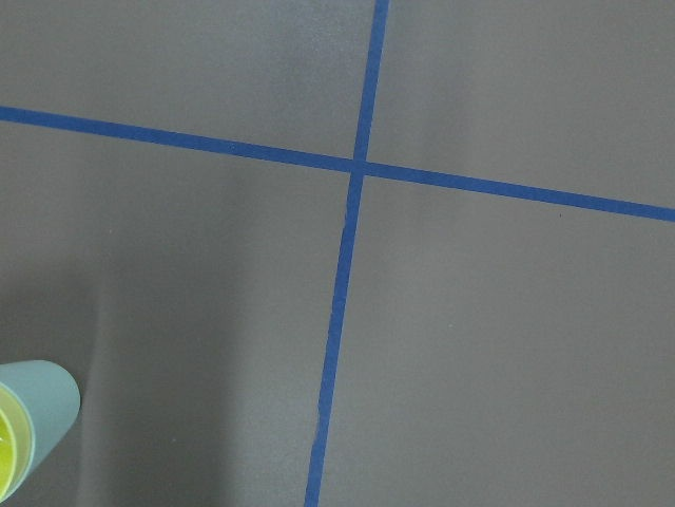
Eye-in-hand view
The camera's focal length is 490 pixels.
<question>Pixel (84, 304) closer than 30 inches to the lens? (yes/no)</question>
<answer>yes</answer>
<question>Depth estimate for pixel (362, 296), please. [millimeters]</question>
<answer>around 361 millimeters</answer>
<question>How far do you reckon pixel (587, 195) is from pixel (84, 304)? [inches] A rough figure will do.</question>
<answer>around 15 inches</answer>
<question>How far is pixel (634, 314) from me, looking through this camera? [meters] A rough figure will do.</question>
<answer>around 0.38 meters</answer>
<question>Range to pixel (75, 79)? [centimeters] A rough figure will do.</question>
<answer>around 34 centimeters</answer>
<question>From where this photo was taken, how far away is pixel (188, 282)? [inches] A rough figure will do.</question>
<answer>around 14 inches</answer>
